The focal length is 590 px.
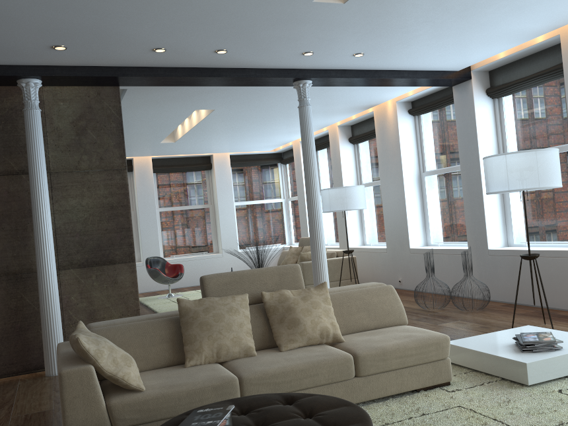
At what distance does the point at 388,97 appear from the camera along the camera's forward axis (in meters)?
8.82

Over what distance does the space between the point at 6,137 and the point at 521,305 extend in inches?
239

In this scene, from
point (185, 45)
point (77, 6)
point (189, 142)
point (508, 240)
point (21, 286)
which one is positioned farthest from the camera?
point (189, 142)

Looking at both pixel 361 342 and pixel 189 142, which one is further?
pixel 189 142

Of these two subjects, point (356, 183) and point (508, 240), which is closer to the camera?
point (508, 240)

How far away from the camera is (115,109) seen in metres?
6.33

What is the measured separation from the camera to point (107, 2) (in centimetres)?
432

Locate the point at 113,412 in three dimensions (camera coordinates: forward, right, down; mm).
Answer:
(3256, -948, 1108)

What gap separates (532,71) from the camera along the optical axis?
698 centimetres

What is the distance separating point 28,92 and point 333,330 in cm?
384

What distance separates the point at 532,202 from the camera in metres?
7.22

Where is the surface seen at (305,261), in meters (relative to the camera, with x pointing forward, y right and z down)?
(9.69, 0.36, 0.80)

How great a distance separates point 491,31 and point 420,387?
148 inches

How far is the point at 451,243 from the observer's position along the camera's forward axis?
8700 millimetres

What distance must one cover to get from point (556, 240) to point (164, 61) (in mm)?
4917

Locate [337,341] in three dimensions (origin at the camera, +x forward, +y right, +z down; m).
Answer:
(4.13, 0.38, 0.91)

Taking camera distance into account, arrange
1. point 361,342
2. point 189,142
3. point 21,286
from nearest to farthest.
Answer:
point 361,342
point 21,286
point 189,142

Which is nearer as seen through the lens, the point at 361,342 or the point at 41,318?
the point at 361,342

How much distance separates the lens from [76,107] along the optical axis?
619 centimetres

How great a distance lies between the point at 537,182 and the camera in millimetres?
5369

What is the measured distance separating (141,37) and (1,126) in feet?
6.21

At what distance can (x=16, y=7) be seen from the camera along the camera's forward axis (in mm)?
4256

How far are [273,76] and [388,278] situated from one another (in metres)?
4.65
